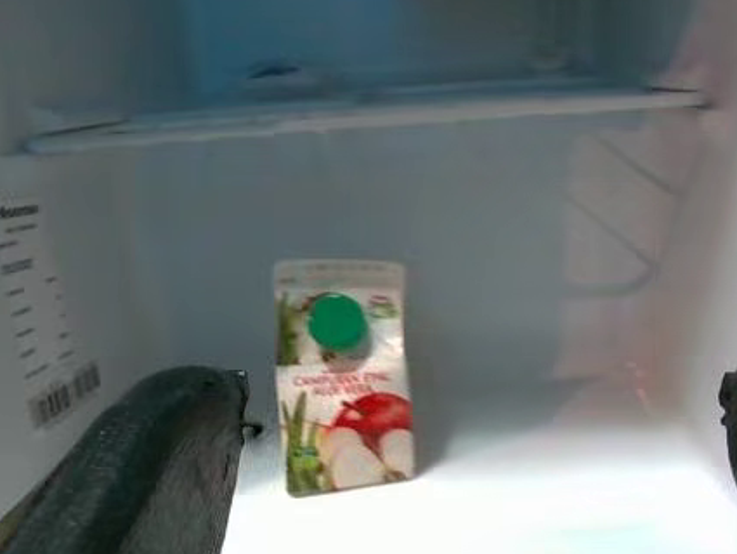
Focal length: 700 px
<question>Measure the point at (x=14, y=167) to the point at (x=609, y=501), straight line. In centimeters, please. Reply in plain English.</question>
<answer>I'd say 32.8 cm.</answer>
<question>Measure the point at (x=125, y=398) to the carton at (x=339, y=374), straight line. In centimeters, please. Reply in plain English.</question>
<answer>I'd say 27.8 cm.</answer>
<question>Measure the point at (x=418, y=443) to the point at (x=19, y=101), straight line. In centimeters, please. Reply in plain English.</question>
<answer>I'd say 27.1 cm.</answer>
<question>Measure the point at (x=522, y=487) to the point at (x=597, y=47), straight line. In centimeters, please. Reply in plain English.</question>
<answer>I'd say 32.5 cm.</answer>
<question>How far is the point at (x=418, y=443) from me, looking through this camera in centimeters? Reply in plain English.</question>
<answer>About 40.0 cm from the camera.</answer>
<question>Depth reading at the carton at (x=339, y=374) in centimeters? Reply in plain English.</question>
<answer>Close to 35.8 cm.</answer>
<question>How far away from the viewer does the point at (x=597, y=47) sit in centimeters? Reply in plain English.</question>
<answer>Looks like 50.2 cm.</answer>
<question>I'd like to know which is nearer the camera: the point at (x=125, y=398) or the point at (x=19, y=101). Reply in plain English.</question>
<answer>The closer one is the point at (x=125, y=398).</answer>
